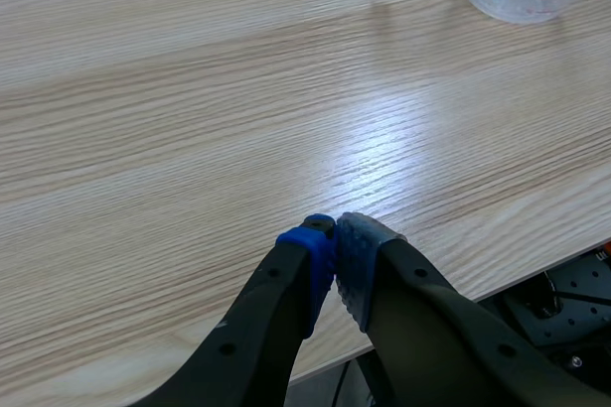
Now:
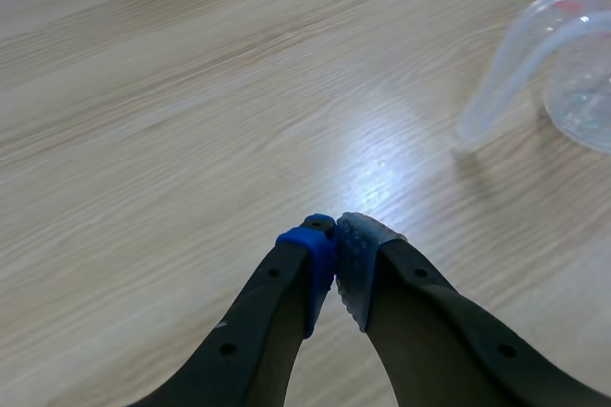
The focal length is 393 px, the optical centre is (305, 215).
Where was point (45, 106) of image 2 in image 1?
out of view
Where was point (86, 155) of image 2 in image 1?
out of view
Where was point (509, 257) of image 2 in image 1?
[386, 73]
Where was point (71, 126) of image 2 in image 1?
out of view
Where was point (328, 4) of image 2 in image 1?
out of view
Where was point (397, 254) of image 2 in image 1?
on the gripper
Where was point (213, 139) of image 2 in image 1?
out of view
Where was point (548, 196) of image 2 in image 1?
[439, 41]
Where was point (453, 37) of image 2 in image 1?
out of view
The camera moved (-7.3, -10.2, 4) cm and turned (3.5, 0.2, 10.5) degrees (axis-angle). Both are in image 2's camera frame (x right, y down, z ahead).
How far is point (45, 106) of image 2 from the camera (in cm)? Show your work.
Match in image 1: out of view, so can't triangulate
Depth by eye ~ 28.2 cm
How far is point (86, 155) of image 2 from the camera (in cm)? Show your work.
Match in image 1: out of view, so can't triangulate
Depth by eye ~ 25.5 cm
